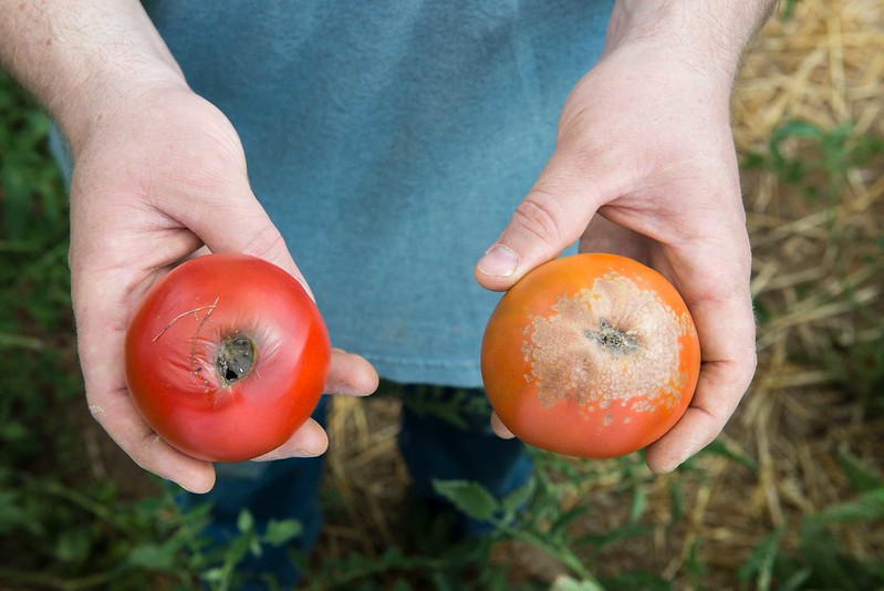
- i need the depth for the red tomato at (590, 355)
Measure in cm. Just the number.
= 46.4
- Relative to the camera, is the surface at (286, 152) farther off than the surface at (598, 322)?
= Yes
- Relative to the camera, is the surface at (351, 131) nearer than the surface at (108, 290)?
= No
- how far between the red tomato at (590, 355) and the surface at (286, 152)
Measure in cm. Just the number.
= 19.9
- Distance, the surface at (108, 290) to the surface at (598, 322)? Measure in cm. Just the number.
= 18.8
